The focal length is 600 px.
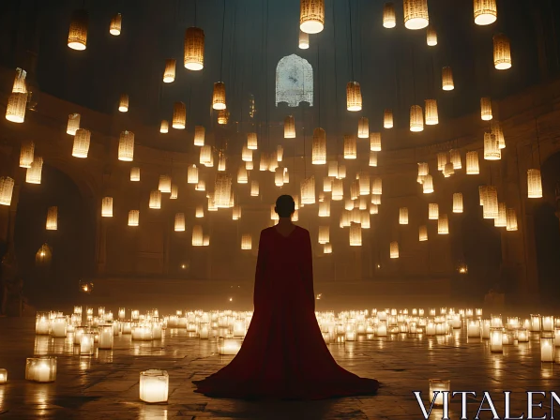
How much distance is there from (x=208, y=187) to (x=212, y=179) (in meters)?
0.36

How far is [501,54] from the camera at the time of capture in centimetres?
990

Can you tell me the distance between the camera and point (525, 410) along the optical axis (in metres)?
3.88

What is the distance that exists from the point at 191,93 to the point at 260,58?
10.7 feet

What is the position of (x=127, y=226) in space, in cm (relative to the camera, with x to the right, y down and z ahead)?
(-551, 59, 2173)

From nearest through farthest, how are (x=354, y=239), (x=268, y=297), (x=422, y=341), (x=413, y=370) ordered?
(x=268, y=297) → (x=413, y=370) → (x=422, y=341) → (x=354, y=239)

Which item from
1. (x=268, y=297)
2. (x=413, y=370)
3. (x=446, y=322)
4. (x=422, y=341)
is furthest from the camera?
(x=446, y=322)

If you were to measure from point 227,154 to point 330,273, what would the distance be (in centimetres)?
600

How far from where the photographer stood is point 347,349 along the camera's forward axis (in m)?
8.13

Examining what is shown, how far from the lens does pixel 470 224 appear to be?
21898 millimetres

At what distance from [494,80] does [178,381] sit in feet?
61.3

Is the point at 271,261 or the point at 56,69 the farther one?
the point at 56,69

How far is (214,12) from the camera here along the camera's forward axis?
24.2m

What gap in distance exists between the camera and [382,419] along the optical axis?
11.9 ft

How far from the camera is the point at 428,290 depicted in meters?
21.3

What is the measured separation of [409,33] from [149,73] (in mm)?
10087

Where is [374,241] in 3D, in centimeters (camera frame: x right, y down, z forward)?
(360, 119, 2276)

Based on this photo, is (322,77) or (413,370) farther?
(322,77)

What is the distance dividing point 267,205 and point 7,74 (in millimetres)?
10482

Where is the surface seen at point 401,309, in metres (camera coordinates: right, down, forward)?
(3.76, 3.08, 18.45)

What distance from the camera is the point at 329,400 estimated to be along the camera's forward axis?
171 inches

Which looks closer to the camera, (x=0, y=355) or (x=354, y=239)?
(x=0, y=355)

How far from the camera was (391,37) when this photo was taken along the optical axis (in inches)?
937
